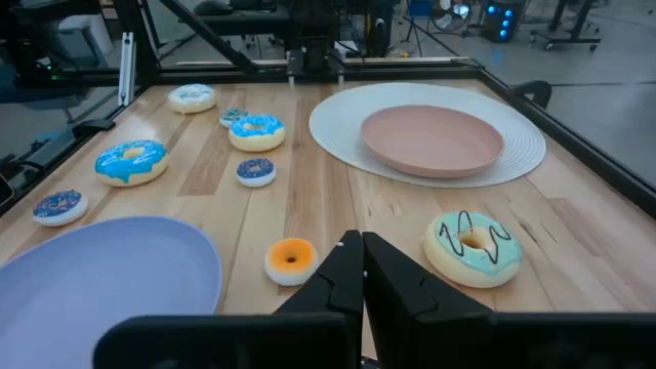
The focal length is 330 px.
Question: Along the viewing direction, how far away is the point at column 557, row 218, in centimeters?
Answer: 36 centimeters

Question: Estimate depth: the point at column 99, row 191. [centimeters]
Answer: 41 centimeters

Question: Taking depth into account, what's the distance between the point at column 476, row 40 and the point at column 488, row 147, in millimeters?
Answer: 4251 millimeters

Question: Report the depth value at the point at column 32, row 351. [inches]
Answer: 9 inches

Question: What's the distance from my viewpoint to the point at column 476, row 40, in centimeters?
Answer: 401 centimeters

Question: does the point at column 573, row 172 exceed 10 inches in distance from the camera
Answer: yes

